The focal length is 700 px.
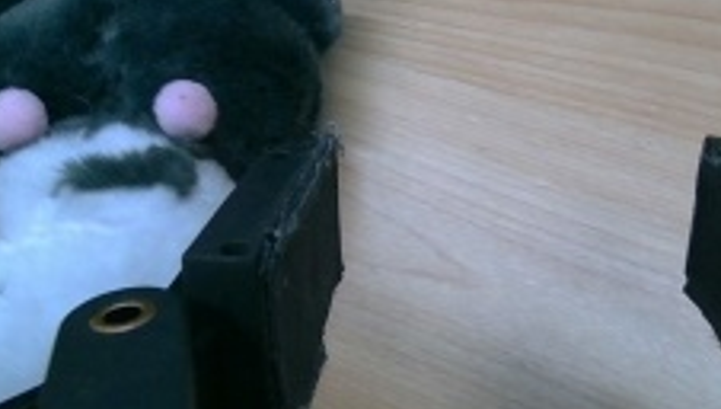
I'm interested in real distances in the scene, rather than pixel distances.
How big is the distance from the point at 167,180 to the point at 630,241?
0.295ft

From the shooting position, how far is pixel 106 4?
134mm

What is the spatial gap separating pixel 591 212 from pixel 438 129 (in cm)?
4.2

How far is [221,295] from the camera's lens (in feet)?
0.24

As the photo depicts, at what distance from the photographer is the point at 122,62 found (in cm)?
12.8

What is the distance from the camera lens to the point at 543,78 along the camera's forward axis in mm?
167

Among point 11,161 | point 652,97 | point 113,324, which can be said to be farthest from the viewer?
point 652,97

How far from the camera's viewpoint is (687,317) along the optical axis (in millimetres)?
127

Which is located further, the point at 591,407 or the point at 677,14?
the point at 677,14

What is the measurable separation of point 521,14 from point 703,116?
5.6 cm

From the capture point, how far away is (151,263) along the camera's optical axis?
0.338 ft

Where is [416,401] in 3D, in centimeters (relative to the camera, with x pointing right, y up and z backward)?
(1.1, -3.6, -13.1)

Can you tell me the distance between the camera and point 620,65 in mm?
164

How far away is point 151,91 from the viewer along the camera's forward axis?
0.13 m

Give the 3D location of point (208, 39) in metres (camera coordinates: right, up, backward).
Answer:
(-0.027, 0.031, -0.132)

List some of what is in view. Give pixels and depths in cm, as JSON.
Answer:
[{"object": "plush", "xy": [103, 164], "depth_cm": 11.0}]

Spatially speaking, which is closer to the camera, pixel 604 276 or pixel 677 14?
pixel 604 276

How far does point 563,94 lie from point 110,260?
10.9cm
